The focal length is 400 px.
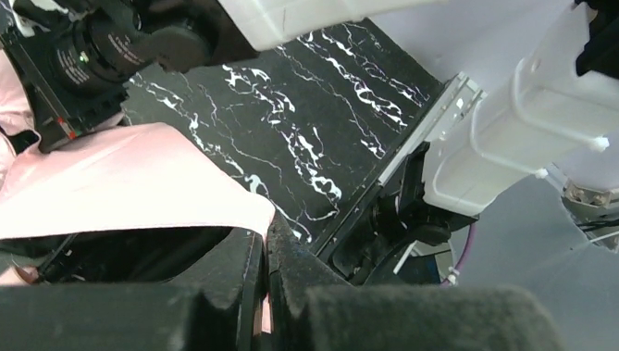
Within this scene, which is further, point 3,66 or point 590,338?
point 590,338

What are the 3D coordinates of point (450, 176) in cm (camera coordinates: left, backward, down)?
(-11.5, -34.1, 0.1)

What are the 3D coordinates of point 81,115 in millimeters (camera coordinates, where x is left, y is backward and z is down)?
(194, -322, -51)

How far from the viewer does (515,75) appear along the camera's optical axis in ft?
0.872

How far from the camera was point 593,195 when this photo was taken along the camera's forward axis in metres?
0.647

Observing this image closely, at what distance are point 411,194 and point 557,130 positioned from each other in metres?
0.159

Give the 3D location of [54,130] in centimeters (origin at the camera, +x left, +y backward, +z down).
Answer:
(22.6, -33.1, -4.0)

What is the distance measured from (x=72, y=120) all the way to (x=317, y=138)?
29.3cm

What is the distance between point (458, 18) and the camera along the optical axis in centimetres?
58.8

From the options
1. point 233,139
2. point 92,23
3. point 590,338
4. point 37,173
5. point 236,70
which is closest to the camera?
point 92,23

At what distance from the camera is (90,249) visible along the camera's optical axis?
0.360m

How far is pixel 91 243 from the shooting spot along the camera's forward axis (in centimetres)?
35.9

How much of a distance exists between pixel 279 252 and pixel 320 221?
390mm

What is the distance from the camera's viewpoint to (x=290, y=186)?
485mm

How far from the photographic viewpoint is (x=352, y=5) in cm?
20.6

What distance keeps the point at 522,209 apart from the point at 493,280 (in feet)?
0.415

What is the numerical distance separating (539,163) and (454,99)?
1.201ft

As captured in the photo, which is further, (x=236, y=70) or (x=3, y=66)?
(x=236, y=70)

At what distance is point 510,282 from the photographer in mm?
564

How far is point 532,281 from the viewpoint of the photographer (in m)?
0.578

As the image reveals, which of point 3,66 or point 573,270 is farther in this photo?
point 573,270

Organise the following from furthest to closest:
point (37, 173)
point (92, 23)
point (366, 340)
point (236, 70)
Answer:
point (236, 70) → point (37, 173) → point (92, 23) → point (366, 340)

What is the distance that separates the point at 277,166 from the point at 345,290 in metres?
0.455
